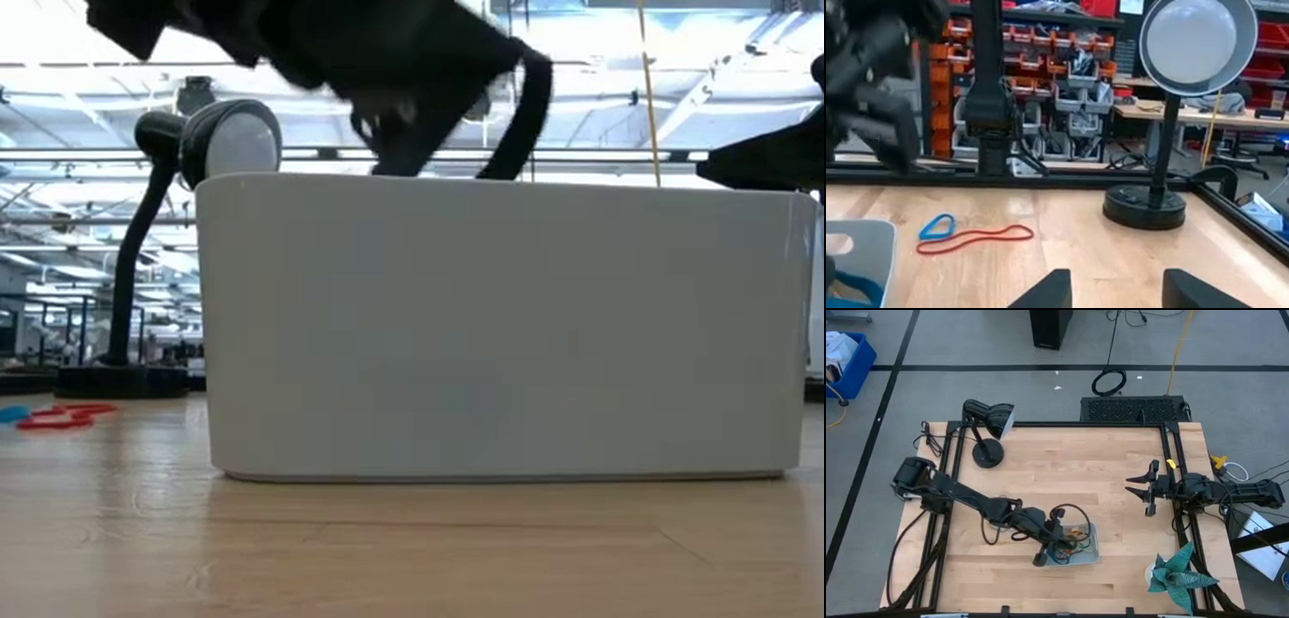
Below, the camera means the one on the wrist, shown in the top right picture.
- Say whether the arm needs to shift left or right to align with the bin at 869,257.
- Left.
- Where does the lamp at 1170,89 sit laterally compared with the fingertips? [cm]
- 10.1 cm to the right.
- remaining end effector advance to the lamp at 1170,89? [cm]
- About 42.5 cm.
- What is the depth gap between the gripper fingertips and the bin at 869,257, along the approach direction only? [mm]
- About 226 mm.
